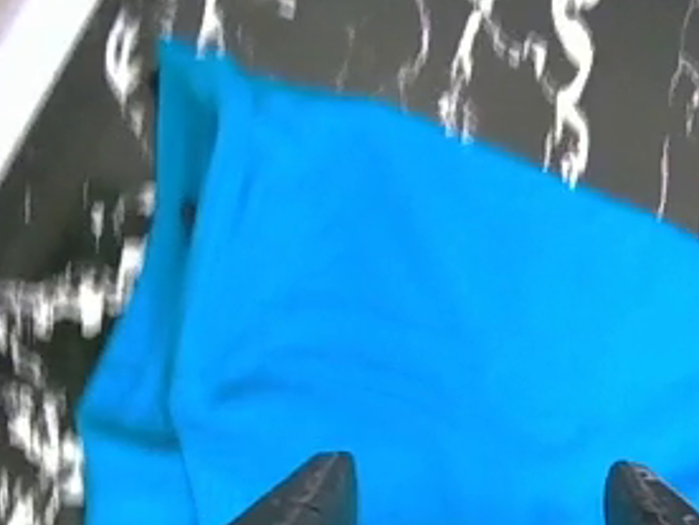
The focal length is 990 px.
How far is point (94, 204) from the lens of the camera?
0.36m

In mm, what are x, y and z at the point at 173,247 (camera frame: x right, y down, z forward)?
(-59, -4, 355)

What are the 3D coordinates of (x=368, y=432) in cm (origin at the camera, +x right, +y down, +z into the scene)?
(0.7, 6.3, 36.5)

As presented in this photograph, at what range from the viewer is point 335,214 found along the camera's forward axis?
37.4 cm

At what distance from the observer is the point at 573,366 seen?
0.40m

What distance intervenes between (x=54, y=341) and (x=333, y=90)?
13.7cm

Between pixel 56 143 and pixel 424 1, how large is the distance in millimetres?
152

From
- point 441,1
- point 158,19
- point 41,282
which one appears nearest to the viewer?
point 41,282

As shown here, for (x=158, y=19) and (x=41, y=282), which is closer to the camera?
(x=41, y=282)

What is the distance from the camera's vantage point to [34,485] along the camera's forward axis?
13.15 inches

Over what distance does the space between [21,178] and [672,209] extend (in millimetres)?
260

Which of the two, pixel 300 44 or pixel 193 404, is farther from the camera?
pixel 300 44

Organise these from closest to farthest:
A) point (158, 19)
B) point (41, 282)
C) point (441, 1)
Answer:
point (41, 282) < point (158, 19) < point (441, 1)

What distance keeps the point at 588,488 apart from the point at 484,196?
125 millimetres

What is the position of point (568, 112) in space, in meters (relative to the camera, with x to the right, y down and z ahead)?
(0.093, -0.063, 0.417)

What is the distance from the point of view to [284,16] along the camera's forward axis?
38.9 centimetres

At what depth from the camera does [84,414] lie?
13.35 inches

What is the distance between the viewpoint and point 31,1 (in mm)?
258

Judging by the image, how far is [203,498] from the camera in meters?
0.34

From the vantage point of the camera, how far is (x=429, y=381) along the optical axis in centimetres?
37.6

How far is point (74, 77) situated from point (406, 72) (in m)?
0.12

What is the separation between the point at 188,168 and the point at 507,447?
158mm

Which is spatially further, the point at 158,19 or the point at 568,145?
the point at 568,145
